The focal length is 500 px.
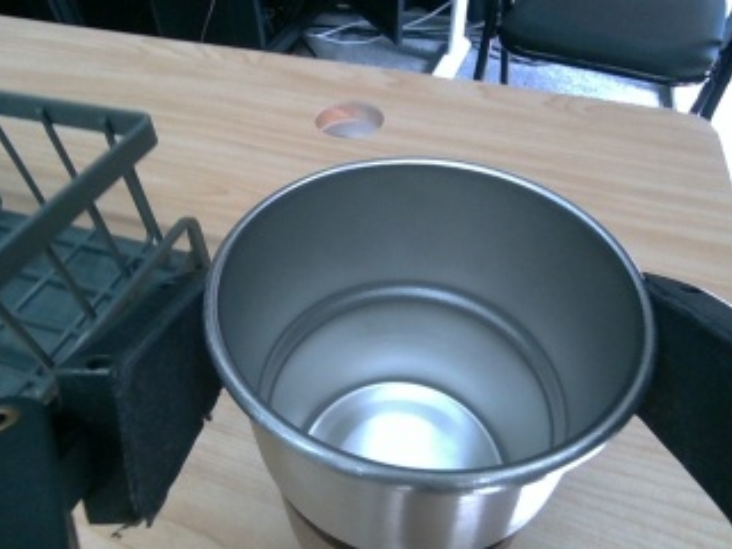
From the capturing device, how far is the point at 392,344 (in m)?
0.136

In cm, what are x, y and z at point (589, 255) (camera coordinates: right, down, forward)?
(4.3, -0.4, 9.5)

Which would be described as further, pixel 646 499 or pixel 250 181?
pixel 250 181

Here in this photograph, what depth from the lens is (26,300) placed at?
18.6 cm

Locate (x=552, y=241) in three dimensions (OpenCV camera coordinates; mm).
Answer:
(39, -7, 103)

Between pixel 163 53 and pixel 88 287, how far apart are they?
0.319 m

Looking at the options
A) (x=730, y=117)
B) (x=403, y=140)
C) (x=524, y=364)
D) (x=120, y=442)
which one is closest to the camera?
(x=120, y=442)

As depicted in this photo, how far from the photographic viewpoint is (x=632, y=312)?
0.084 metres

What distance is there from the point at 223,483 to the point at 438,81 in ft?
1.085

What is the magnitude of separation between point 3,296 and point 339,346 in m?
0.154

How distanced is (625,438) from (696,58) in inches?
33.68

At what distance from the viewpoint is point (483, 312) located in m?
0.125

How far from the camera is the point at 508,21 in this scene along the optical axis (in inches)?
35.51

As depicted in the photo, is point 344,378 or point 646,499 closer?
point 344,378

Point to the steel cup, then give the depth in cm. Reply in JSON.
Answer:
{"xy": [431, 344], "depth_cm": 13.5}

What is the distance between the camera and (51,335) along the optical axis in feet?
0.613

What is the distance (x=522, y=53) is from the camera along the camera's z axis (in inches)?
35.64

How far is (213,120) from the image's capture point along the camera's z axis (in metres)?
0.358
